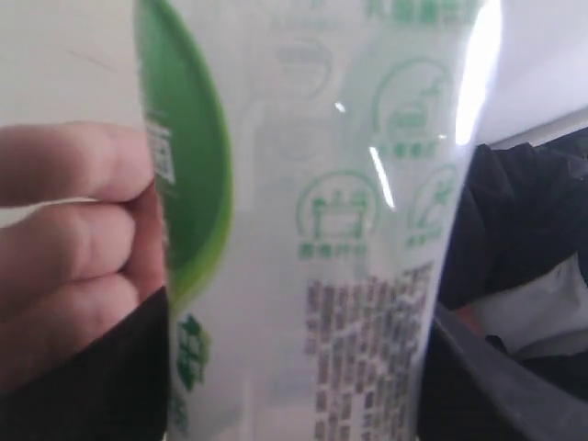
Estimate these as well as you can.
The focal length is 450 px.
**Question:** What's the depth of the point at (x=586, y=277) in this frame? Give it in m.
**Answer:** The depth is 0.487m.

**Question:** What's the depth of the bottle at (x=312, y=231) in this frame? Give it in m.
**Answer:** The depth is 0.074m.

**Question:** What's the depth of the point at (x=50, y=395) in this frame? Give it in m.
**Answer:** The depth is 0.068m.

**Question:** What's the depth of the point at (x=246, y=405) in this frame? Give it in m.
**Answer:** The depth is 0.083m.

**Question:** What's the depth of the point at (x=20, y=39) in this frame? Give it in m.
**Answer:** The depth is 0.259m.

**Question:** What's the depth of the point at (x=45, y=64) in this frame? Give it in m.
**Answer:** The depth is 0.264m.

